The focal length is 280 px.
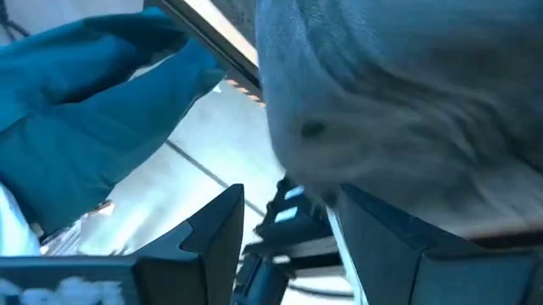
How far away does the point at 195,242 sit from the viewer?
2.46 inches

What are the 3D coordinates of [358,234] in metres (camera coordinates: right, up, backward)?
(0.028, -0.026, -0.087)

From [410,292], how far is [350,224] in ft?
0.104

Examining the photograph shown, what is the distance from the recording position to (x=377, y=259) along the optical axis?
7.6 centimetres

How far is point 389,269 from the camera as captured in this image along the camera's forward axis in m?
0.070

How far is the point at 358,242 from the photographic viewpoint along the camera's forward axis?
0.286 ft

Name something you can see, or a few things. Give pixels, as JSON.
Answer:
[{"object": "hat", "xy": [407, 102]}]

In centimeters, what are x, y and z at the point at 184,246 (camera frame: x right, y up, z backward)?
(-1.9, -2.1, -6.1)

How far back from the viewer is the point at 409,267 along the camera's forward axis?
0.202 ft

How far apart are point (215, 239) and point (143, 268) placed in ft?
0.101

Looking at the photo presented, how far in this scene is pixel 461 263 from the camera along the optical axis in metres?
0.048

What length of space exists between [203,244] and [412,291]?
48 mm

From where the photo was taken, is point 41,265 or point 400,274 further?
point 400,274

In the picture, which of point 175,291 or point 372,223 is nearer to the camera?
point 175,291

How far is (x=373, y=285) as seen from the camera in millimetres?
79

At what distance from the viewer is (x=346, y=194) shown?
9.5 centimetres
